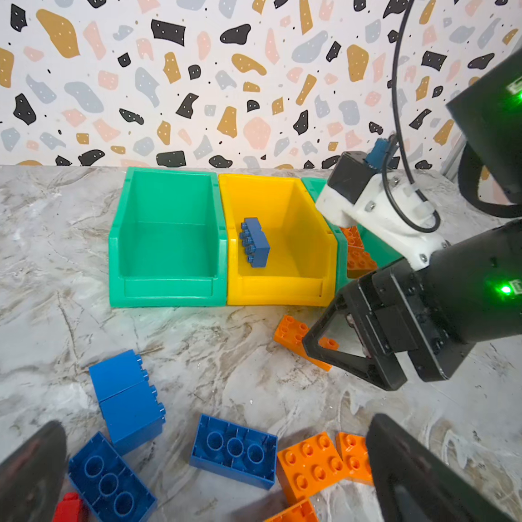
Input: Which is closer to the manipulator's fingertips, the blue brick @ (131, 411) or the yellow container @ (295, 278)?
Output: blue brick
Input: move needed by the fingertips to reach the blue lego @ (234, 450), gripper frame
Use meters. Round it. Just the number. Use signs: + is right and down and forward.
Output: 0.01, 0.14, 0.09
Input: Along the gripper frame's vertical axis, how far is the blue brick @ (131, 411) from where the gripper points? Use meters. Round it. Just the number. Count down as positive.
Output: 0.11
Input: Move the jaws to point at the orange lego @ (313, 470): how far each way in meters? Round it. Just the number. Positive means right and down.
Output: 0.07, 0.14
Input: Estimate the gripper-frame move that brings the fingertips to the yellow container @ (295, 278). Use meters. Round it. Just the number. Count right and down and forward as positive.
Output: 0.09, 0.08, 0.23
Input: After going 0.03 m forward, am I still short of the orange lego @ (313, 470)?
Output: Yes
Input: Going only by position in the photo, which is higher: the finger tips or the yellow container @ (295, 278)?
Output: The yellow container @ (295, 278)
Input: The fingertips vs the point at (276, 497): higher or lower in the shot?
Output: Higher
